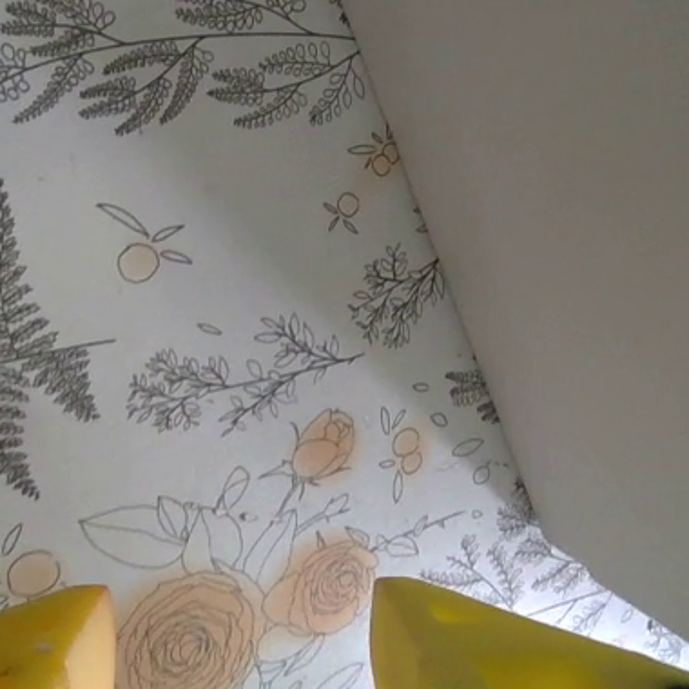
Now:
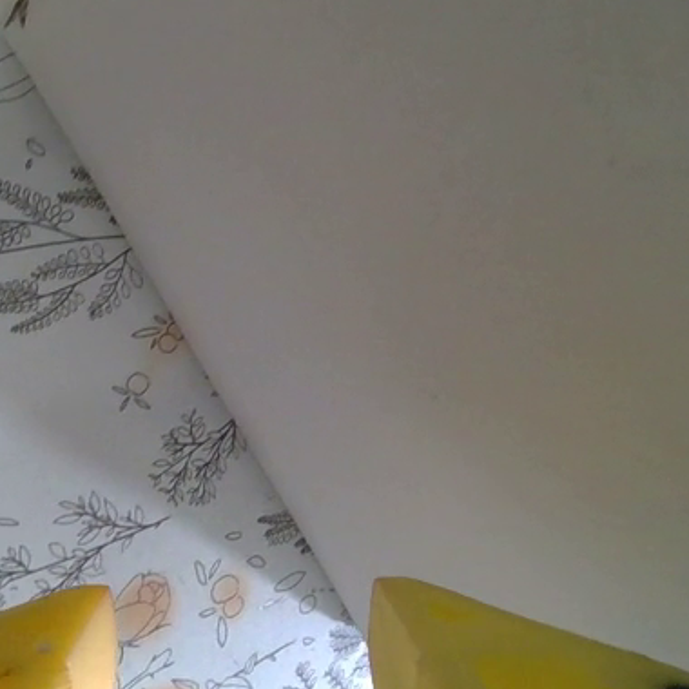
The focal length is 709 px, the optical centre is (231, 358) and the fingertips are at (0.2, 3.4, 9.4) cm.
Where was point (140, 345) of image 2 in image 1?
[355, 162]
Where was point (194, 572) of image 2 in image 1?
[379, 418]
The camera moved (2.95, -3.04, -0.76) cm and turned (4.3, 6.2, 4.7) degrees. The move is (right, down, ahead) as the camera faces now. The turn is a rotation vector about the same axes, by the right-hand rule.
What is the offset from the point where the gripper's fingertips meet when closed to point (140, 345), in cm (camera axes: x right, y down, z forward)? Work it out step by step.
Match in image 1: (355, 162)
Lens distortion: small
With the camera's turn undone = (355, 162) rotated by (-4.3, -6.2, -4.7) degrees = (262, 214)
Parallax in y = 214 - 345 = -131 px
Pixels from centre = 214 - 358 = -144 px
Depth = (focal length * move down - pixels from centre * move ahead) / parallax = (709 * (-3.04) - (-144) * (-0.76)) / (-131) = (-2155.36 - 109.44) / (-131) = -2264.8 / (-131) = 17.3 cm
Right of the camera = (x - centre x) * depth / focal length = (140 - 231) * 17.3 / 709 = -2.2 cm
Down from the camera = (y - centre y) * depth / focal length = (345 - 358) * 17.3 / 709 = -0.3 cm
Offset = (right, down, depth) - fingertips = (-2.2, -0.3, 17.3) - (0.2, 3.4, 9.4) = (-2.4, -3.7, 7.9) cm
If I closed now, would that point be between the fingertips? no
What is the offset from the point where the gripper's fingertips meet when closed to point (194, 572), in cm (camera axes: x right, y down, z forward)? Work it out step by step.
Match in image 1: (379, 418)
Lens distortion: small
With the camera's turn undone = (379, 418) rotated by (-4.3, -6.2, -4.7) degrees = (308, 461)
Parallax in x = 308 - 194 = 114 px
Pixels from centre = 308 - 231 = 77 px
Depth = (focal length * move right - pixels from centre * move ahead) / parallax = (709 * 2.95 - 77 * (-0.76)) / 114 = (2091.55 - (-58.52)) / 114 = 2150.07 / 114 = 18.9 cm
Right of the camera = (x - centre x) * depth / focal length = (194 - 231) * 18.9 / 709 = -1.0 cm
Down from the camera = (y - centre y) * depth / focal length = (572 - 358) * 18.9 / 709 = 5.7 cm
Offset = (right, down, depth) - fingertips = (-1.0, 5.7, 18.9) - (0.2, 3.4, 9.4) = (-1.2, 2.3, 9.5) cm
If I closed now, would that point be between the fingertips? no
